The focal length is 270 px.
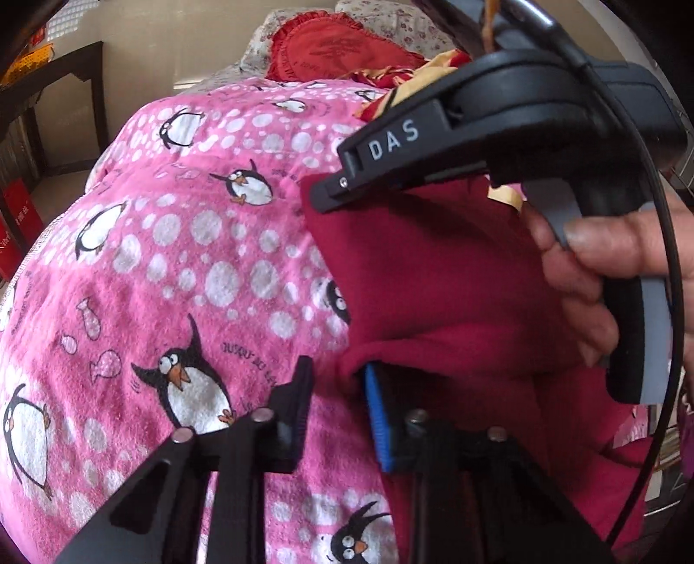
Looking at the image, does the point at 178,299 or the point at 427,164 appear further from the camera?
the point at 178,299

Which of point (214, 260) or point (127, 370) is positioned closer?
point (127, 370)

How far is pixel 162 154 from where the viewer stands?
0.602 ft

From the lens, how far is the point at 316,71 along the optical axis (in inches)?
18.37

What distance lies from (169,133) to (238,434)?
267mm

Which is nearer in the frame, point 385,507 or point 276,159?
point 385,507

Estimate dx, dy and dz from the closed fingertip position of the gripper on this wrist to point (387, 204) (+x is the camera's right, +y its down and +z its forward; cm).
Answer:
(3.0, -8.8, 1.3)

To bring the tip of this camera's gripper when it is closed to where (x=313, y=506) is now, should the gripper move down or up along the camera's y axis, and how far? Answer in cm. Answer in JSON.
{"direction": "down", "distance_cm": 6.0}

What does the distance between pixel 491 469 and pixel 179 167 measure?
24.8cm

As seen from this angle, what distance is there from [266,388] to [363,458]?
57 millimetres

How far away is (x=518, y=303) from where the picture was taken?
0.12 metres

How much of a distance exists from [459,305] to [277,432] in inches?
3.90

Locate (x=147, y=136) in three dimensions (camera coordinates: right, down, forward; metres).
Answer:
(-0.194, -0.165, 0.185)

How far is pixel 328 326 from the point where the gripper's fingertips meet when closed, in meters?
0.02

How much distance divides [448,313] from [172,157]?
0.820 ft

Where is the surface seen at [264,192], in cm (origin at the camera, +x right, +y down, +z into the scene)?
(-4.9, -7.2, 16.9)

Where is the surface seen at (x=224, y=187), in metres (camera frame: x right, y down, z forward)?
(-0.075, -0.074, 0.158)

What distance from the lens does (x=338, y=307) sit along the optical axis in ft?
0.49

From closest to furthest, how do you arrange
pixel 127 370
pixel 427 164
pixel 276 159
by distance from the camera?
pixel 427 164 < pixel 127 370 < pixel 276 159

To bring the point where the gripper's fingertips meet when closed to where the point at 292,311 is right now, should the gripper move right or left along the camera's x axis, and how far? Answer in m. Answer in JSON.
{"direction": "left", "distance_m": 0.022}

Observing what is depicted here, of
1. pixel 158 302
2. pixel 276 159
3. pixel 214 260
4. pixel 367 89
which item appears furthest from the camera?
pixel 367 89

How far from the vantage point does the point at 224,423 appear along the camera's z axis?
0.10m

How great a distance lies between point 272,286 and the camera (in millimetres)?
140

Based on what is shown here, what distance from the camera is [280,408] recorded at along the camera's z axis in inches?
3.24

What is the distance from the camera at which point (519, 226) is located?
0.21 m

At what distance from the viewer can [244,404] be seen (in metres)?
0.11

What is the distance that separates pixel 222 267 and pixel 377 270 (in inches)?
3.18
